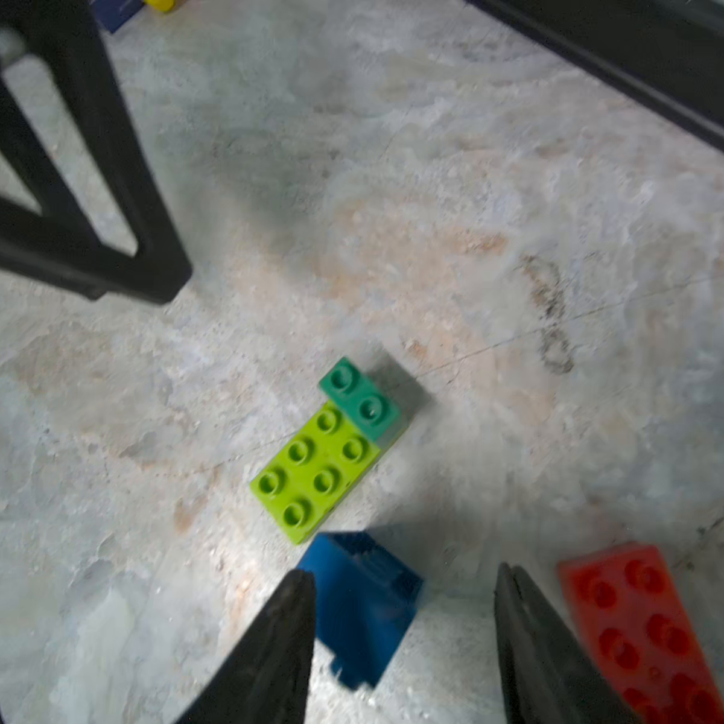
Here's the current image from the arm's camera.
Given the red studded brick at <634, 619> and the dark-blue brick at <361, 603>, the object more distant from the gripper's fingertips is the red studded brick.
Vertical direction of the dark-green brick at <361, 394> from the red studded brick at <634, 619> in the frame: up
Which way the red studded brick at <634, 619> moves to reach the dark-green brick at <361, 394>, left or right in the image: left.
